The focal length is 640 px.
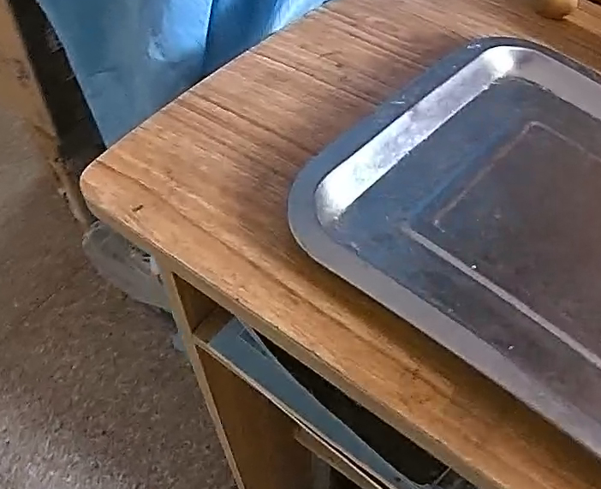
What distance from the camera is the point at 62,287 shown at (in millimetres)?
1157

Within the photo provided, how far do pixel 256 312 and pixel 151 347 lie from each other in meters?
0.866

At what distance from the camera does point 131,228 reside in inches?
10.72

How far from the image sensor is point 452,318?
0.792ft

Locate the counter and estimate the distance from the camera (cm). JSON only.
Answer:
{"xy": [215, 188], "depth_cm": 28.5}

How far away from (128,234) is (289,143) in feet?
0.286

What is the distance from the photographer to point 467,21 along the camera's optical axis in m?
0.380

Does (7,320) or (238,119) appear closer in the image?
(238,119)

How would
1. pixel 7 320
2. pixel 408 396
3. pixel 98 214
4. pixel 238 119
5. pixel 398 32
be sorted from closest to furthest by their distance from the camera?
1. pixel 408 396
2. pixel 98 214
3. pixel 238 119
4. pixel 398 32
5. pixel 7 320

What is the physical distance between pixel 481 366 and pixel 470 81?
17.6 centimetres

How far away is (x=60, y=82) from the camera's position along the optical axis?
0.821 meters

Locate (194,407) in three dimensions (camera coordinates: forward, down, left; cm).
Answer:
(99.4, 26.0, 17.3)

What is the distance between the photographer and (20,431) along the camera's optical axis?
97.6cm

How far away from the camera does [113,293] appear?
1140 millimetres

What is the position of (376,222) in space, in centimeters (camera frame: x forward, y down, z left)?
(27.3, -1.0, -3.2)

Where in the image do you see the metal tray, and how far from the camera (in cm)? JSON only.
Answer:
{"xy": [600, 265], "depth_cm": 25.9}

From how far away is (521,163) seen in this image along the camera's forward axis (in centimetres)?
29.8

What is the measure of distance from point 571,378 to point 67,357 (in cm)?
99.7

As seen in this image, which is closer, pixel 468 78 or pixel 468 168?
pixel 468 168
